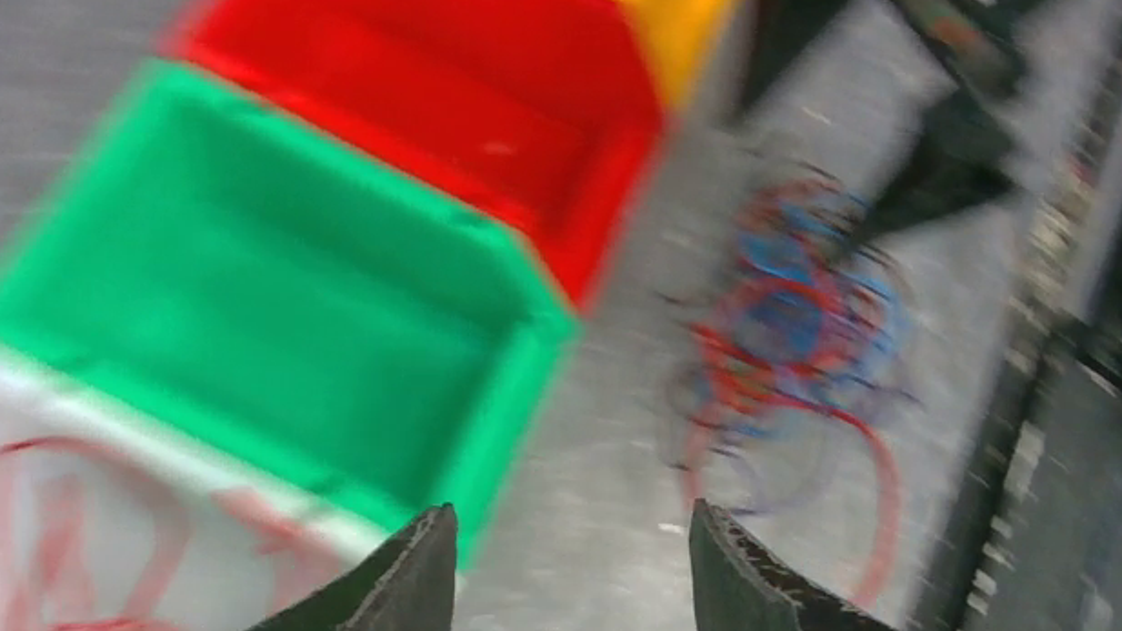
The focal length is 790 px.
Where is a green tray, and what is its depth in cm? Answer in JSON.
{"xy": [251, 282], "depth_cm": 34.5}
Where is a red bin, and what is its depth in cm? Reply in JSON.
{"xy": [482, 82], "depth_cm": 39.5}
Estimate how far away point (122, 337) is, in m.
0.32
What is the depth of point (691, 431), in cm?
38.0
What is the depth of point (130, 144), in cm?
27.0
